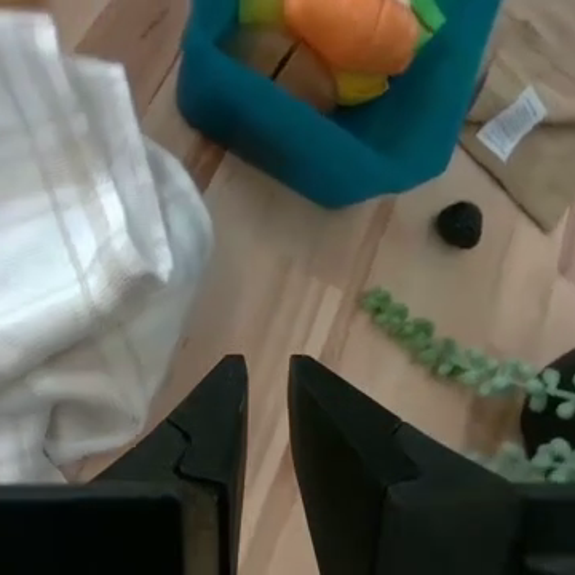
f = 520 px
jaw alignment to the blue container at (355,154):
Right by 0.04 meters; up by 0.04 meters
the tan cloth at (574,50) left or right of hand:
Right
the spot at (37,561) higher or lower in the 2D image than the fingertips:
Lower
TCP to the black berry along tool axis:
0.19 meters
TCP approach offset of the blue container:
0.13 meters
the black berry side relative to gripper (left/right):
Right
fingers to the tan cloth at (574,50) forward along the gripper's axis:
0.32 meters
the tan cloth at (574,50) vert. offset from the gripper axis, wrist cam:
Up by 0.09 meters
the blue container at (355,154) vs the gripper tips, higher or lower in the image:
Higher
